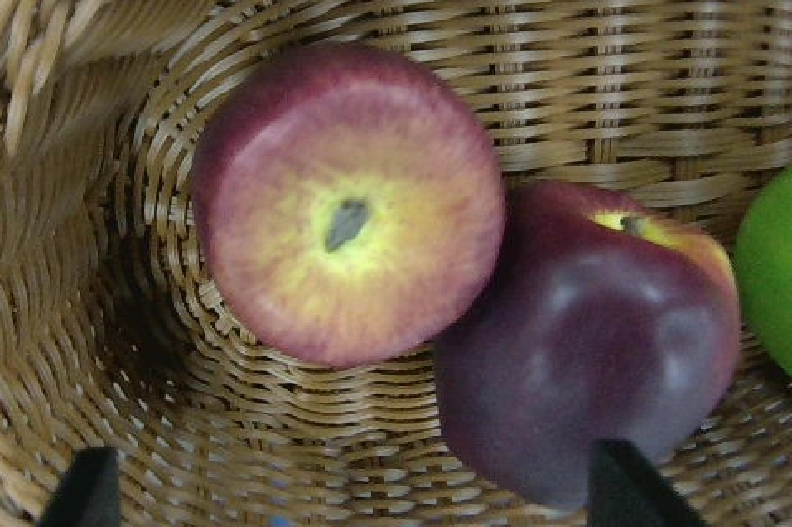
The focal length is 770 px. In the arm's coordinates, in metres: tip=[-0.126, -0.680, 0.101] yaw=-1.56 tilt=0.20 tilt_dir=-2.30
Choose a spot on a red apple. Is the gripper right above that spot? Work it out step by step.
Red apple: pixel (348, 198)
Going straight down, the gripper lands at: (286, 293)
Gap right in the image ≈ 0.007 m
Gap up in the image ≈ 0.049 m
Image right, in the arm's axes = (cos(yaw), sin(yaw)) = (cos(-1.56), sin(-1.56)) = (0.011, -1.000)
Image up, in the arm's axes = (-sin(yaw), cos(yaw)) = (1.000, 0.011)
Move = gap right × image right + gap up × image up = 0.007 × (0.011, -1.000) + 0.049 × (1.000, 0.011) = (0.049, -0.006) m
Goal = tip + move = (-0.126, -0.680) + (0.049, -0.006) = (-0.077, -0.686) m
Length of the move = √(0.049² + (-0.006)²) = 0.049 m
Lined up (within 0.02 m)? 0.049 ≥ 0.02, so no
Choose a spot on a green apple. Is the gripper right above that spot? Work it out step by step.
Green apple: pixel (776, 249)
Going straight down, the gripper lands at: (286, 293)
Gap right in the image ≈ 0.141 m
Gap up in the image ≈ 0.017 m
Image right, in the arm's axes = (cos(yaw), sin(yaw)) = (cos(-1.56), sin(-1.56)) = (0.011, -1.000)
Image up, in the arm's axes = (-sin(yaw), cos(yaw)) = (1.000, 0.011)
Move = gap right × image right + gap up × image up = 0.141 × (0.011, -1.000) + 0.017 × (1.000, 0.011) = (0.019, -0.141) m
Goal = tip + move = (-0.126, -0.680) + (0.019, -0.141) = (-0.107, -0.821) m
Length of the move = √(0.019² + (-0.141)²) = 0.142 m
Lined up (within 0.02 m)? 0.142 ≥ 0.02, so no
